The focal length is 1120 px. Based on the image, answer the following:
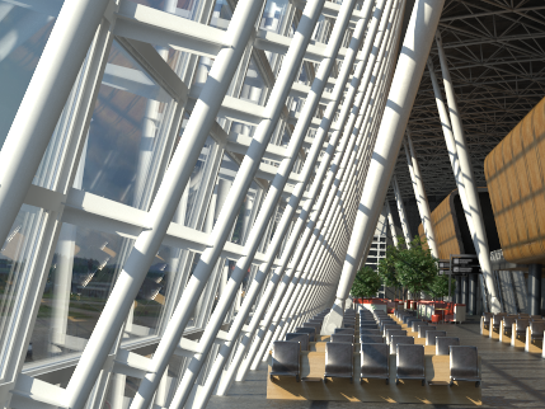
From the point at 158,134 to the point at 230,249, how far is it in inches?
125

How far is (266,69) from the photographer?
530 inches

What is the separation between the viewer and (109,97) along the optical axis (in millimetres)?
7194

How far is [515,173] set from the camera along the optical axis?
4433 centimetres

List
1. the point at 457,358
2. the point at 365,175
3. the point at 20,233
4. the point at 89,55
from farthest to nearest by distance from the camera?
the point at 365,175 → the point at 457,358 → the point at 89,55 → the point at 20,233

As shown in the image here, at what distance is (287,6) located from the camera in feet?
47.5

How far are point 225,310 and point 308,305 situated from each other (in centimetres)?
2431

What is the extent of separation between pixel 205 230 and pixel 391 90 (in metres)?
12.0

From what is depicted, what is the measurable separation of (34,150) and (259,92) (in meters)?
10.4

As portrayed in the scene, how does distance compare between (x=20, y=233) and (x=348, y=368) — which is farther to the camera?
(x=348, y=368)

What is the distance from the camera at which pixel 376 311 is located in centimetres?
4079

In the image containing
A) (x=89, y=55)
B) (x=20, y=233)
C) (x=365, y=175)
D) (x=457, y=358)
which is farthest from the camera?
(x=365, y=175)

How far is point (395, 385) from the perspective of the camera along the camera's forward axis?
1675cm

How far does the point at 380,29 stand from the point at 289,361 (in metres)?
6.52

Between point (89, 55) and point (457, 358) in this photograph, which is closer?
point (89, 55)

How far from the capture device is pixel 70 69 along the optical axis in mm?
3767

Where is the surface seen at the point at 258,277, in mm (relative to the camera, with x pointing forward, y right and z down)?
(14468, -178, 949)

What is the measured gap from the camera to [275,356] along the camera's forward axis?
16921mm

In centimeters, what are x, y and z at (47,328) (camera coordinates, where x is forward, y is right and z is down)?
(716, -143, 79)

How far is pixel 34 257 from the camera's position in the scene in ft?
21.2

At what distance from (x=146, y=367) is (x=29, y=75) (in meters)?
4.02

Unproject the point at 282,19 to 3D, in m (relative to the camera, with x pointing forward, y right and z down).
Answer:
(14.33, 0.14, -2.30)

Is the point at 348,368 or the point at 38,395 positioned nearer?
the point at 38,395
